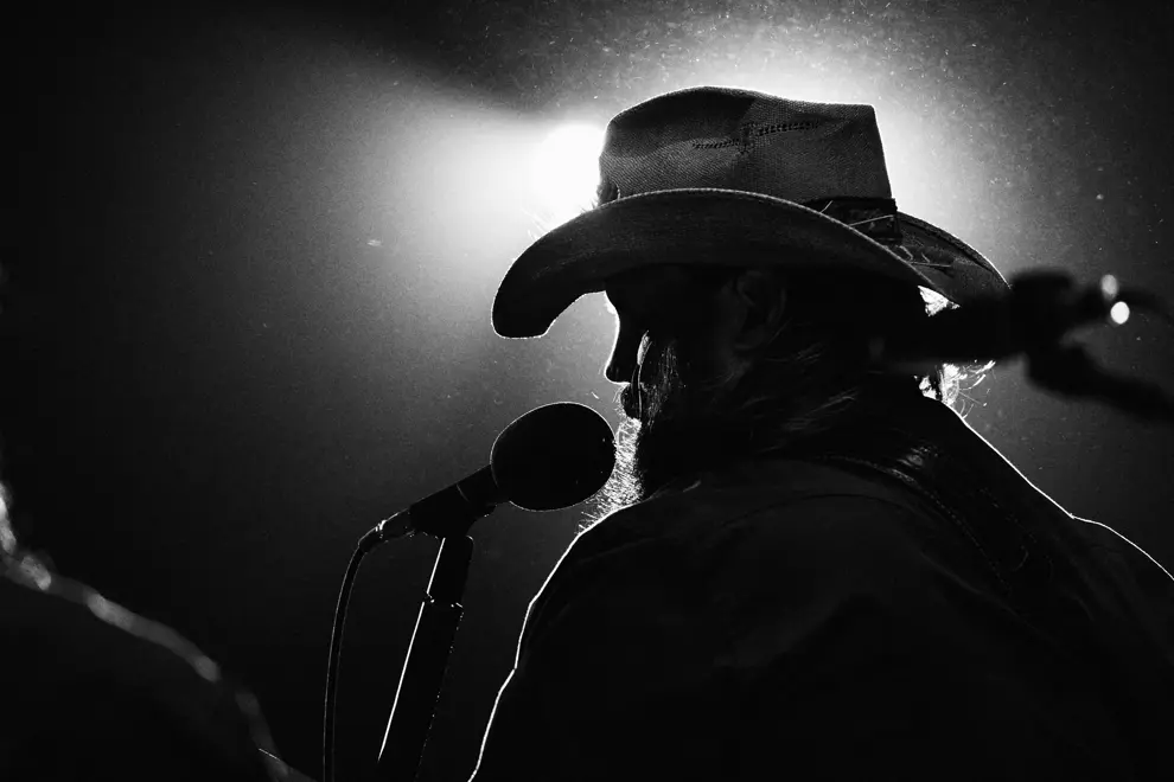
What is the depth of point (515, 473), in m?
9.37
